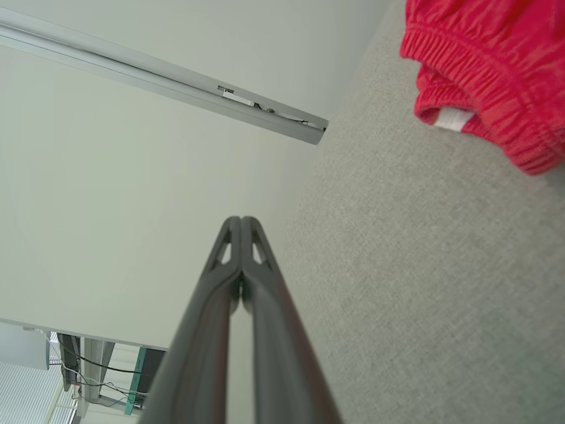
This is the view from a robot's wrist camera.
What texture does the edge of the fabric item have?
The edge of the fabric is gathered and ruffled, like an elastic band.
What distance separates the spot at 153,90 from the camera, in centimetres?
I'd estimate 57.5cm.
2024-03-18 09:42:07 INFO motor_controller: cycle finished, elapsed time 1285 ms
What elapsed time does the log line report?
The log line reports an elapsed time of 1285 ms.
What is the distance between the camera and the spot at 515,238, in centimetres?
Looks like 14.4cm.
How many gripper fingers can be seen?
Two gripper fingers can be seen.
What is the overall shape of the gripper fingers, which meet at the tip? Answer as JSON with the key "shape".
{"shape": "tapered"}
